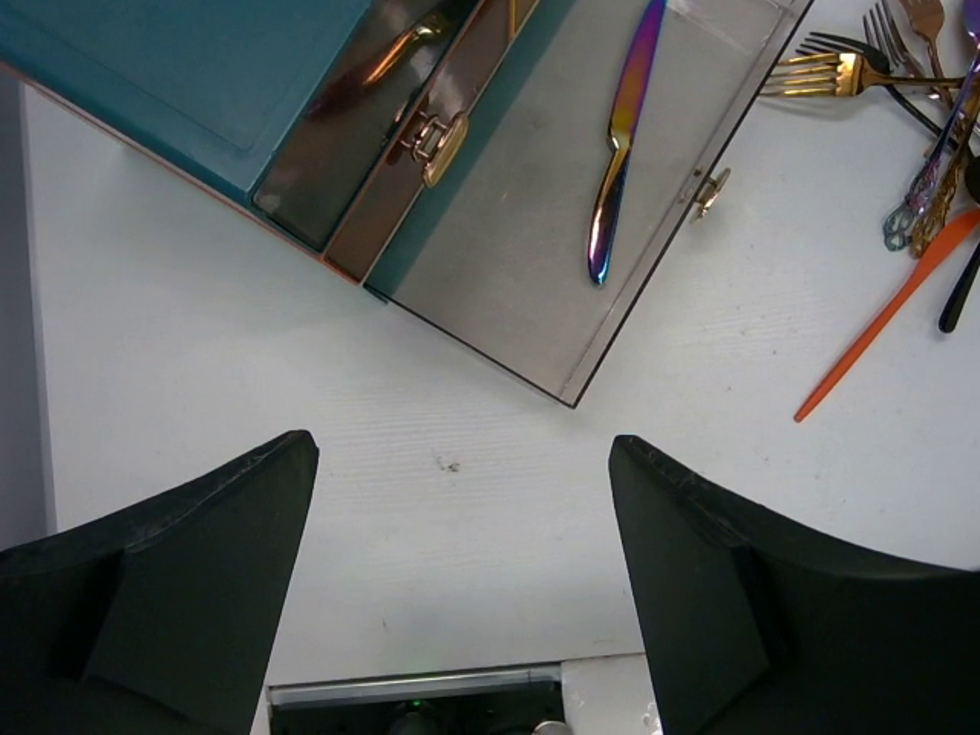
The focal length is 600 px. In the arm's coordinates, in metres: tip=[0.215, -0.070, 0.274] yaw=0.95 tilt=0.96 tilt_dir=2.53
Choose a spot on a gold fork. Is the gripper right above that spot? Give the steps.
Gold fork: at (835, 69)
Going straight down, the gripper lands at: (479, 429)
Gap right in the picture ≈ 0.238 m
Gap up in the picture ≈ 0.244 m
Picture right, in the arm's axes = (cos(yaw), sin(yaw)) = (cos(0.95), sin(0.95)) = (0.582, 0.813)
Picture up, in the arm's axes = (-sin(yaw), cos(yaw)) = (-0.813, 0.582)
Move = gap right × picture right + gap up × picture up = 0.238 × (0.582, 0.813) + 0.244 × (-0.813, 0.582) = (-0.060, 0.336) m
Goal = tip + move = (0.215, -0.070) + (-0.060, 0.336) = (0.155, 0.266) m
Length of the move = √((-0.060)² + 0.336²) = 0.341 m
Lined up (within 0.02 m)? 0.341 ≥ 0.02, so no
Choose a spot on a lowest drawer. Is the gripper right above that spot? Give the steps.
Lowest drawer: at (506, 261)
Going straight down, the gripper lands at: (479, 429)
Gap right in the picture ≈ 0.017 m
Gap up in the picture ≈ 0.117 m
Picture right, in the arm's axes = (cos(yaw), sin(yaw)) = (cos(0.95), sin(0.95)) = (0.582, 0.813)
Picture up, in the arm's axes = (-sin(yaw), cos(yaw)) = (-0.813, 0.582)
Move = gap right × picture right + gap up × picture up = 0.017 × (0.582, 0.813) + 0.117 × (-0.813, 0.582) = (-0.085, 0.082) m
Goal = tip + move = (0.215, -0.070) + (-0.085, 0.082) = (0.130, 0.012) m
Length of the move = √((-0.085)² + 0.082²) = 0.118 m
Lined up (within 0.02 m)? 0.118 ≥ 0.02, so no
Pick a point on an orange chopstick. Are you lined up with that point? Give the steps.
Orange chopstick: at (888, 314)
Going straight down, the gripper lands at: (479, 429)
Gap right in the picture ≈ 0.277 m
Gap up in the picture ≈ 0.080 m
Picture right, in the arm's axes = (cos(yaw), sin(yaw)) = (cos(0.95), sin(0.95)) = (0.582, 0.813)
Picture up, in the arm's axes = (-sin(yaw), cos(yaw)) = (-0.813, 0.582)
Move = gap right × picture right + gap up × picture up = 0.277 × (0.582, 0.813) + 0.080 × (-0.813, 0.582) = (0.096, 0.272) m
Goal = tip + move = (0.215, -0.070) + (0.096, 0.272) = (0.311, 0.202) m
Length of the move = √(0.096² + 0.272²) = 0.288 m
Lined up (within 0.02 m)? 0.288 ≥ 0.02, so no
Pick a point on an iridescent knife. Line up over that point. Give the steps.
Iridescent knife: at (620, 138)
Going straight down, the gripper lands at: (479, 429)
Gap right in the picture ≈ 0.096 m
Gap up in the picture ≈ 0.201 m
Picture right, in the arm's axes = (cos(yaw), sin(yaw)) = (cos(0.95), sin(0.95)) = (0.582, 0.813)
Picture up, in the arm's axes = (-sin(yaw), cos(yaw)) = (-0.813, 0.582)
Move = gap right × picture right + gap up × picture up = 0.096 × (0.582, 0.813) + 0.201 × (-0.813, 0.582) = (-0.108, 0.195) m
Goal = tip + move = (0.215, -0.070) + (-0.108, 0.195) = (0.107, 0.125) m
Length of the move = √((-0.108)² + 0.195²) = 0.223 m
Lined up already (within 0.02 m)? 0.223 ≥ 0.02, so no
